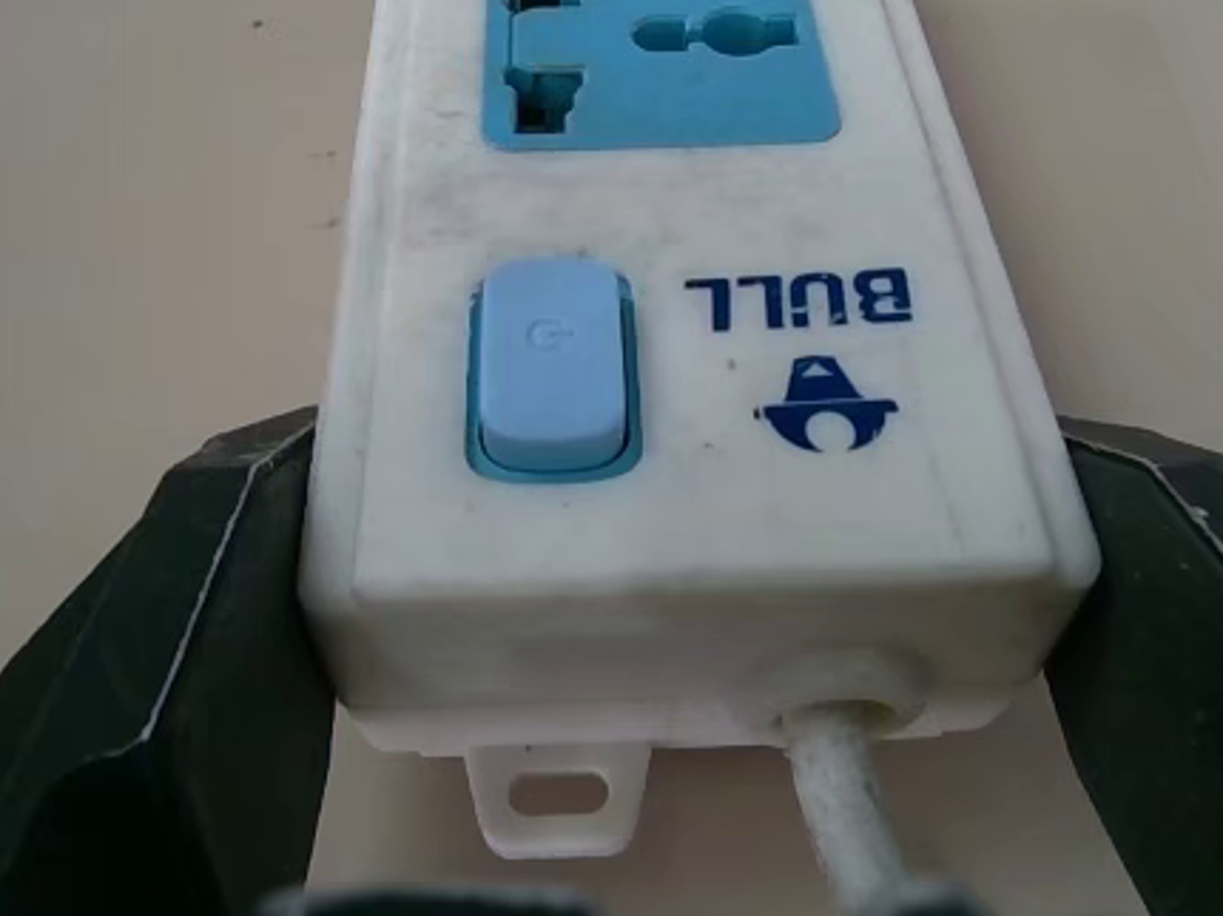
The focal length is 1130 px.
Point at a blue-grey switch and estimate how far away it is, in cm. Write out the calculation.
Position in the image: (553, 314)
Opposite edges: (479, 365), (624, 365)
Size in the image = 624 - 479 = 145 px
Actual size ≈ 1.0 cm
Depth = focal length × actual size / size in the image = 1130 × 1.0 / 145 = 7.8 cm
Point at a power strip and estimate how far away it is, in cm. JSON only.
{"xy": [692, 462], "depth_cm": 7.8}
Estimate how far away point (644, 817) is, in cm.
10.3
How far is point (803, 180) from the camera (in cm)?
9.4
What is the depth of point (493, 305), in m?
0.08
